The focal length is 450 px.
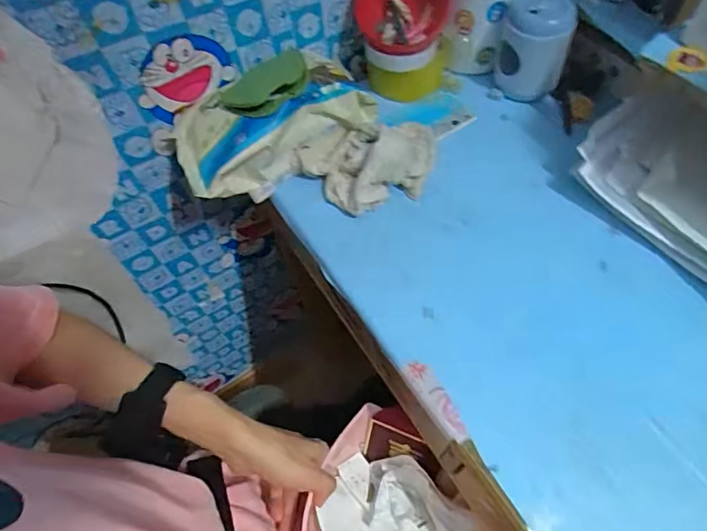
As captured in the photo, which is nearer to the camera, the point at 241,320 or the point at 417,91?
the point at 417,91

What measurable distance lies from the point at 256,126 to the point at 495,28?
283mm

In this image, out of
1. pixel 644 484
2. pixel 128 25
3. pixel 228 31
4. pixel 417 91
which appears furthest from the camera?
pixel 417 91

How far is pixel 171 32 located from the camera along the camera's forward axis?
1.359ft

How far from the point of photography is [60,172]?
0.468 m

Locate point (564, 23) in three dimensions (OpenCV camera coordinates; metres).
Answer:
(0.220, -0.250, 0.433)

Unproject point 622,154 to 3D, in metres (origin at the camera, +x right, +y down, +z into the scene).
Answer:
(0.264, -0.108, 0.408)

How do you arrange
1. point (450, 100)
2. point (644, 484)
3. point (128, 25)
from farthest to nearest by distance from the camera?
point (450, 100) → point (128, 25) → point (644, 484)

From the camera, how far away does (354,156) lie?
17.11 inches

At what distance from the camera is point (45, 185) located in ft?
1.540

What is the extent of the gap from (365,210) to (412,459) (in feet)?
0.885

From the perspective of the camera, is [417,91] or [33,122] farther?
[417,91]

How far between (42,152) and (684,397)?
24.00 inches

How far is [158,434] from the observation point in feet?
1.327

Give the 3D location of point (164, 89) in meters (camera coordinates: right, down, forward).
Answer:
(-0.183, -0.174, 0.454)

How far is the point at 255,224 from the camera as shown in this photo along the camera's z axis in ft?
2.233

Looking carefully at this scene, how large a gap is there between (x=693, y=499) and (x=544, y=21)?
0.446 metres

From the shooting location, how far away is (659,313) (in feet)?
1.229

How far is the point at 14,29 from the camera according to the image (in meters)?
0.363

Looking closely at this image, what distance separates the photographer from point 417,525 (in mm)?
452

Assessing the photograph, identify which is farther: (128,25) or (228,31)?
(228,31)

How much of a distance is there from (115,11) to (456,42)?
32.7cm

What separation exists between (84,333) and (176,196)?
8.47 inches
